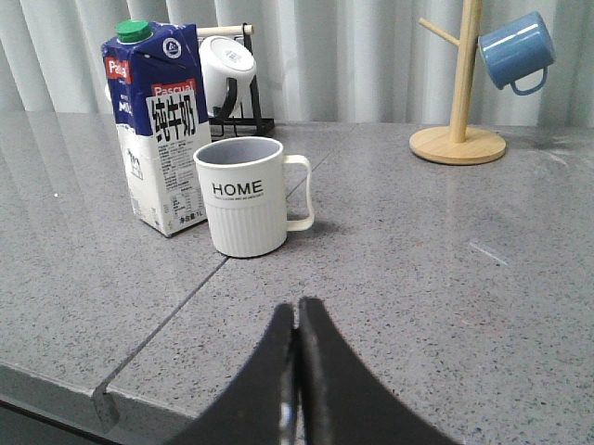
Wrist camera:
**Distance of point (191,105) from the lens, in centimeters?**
44.8

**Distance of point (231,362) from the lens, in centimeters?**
31.5

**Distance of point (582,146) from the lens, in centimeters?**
61.9

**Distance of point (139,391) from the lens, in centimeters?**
30.0

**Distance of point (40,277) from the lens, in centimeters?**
43.4

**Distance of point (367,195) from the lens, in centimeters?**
53.8

